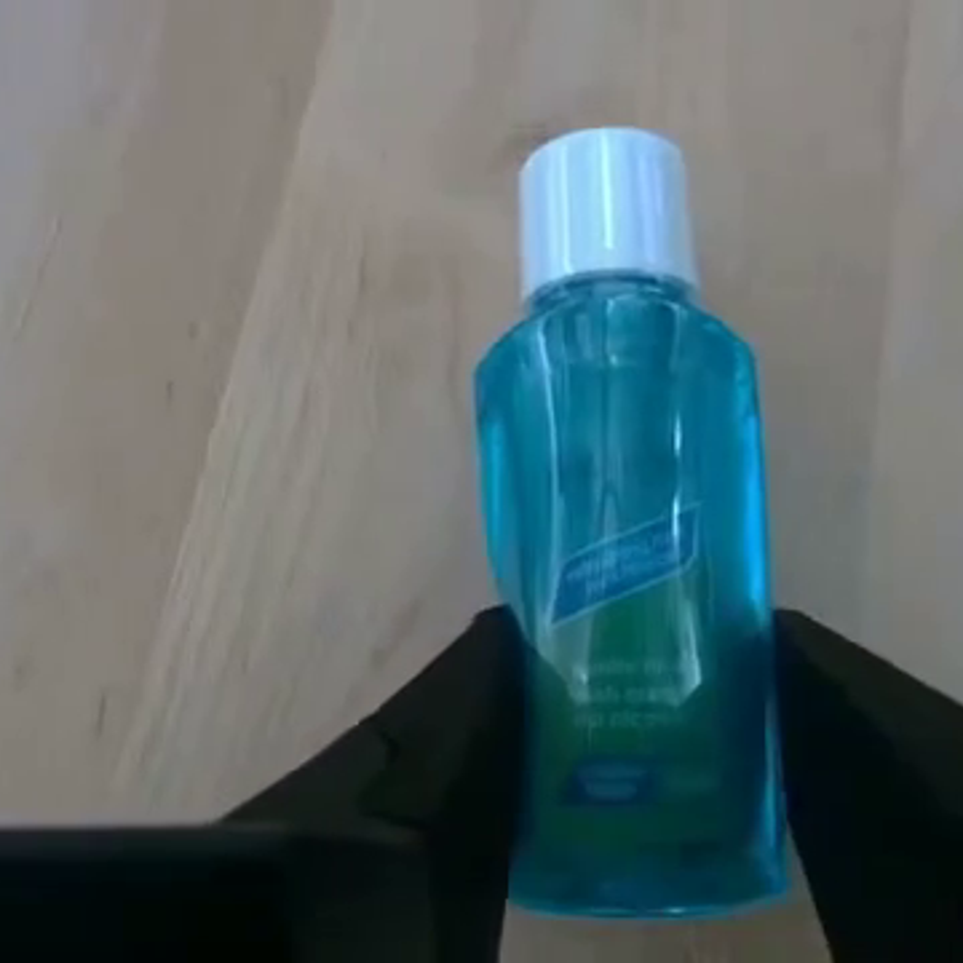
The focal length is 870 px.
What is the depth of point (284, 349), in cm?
11.9
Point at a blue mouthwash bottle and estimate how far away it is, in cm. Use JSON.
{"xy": [632, 629], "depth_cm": 8.6}
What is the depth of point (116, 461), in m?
0.12
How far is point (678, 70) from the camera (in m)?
0.12
